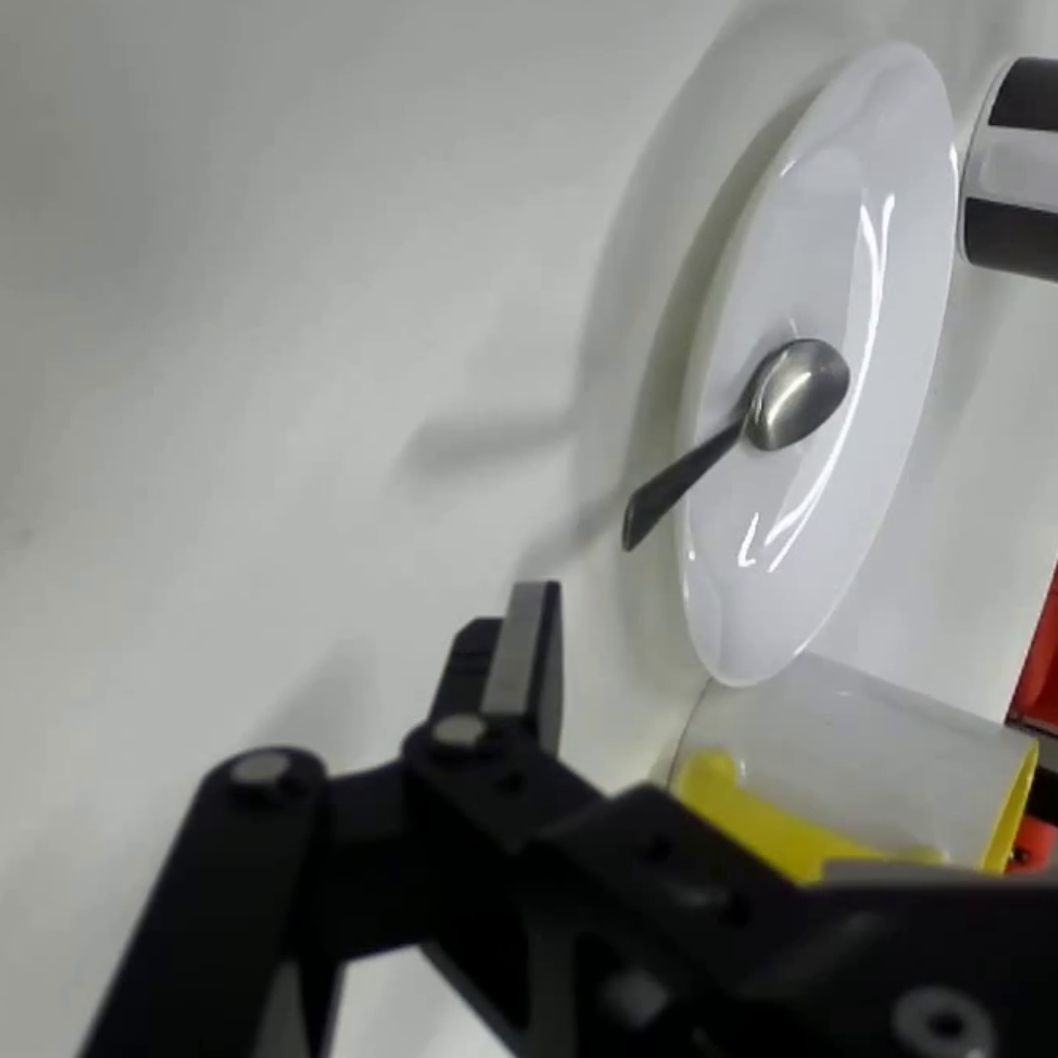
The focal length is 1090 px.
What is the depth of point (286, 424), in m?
0.16
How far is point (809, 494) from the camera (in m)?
0.37
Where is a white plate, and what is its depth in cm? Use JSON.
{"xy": [835, 270], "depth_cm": 32.8}
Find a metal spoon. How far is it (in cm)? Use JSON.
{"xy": [800, 381], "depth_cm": 30.6}
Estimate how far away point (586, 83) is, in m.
0.20
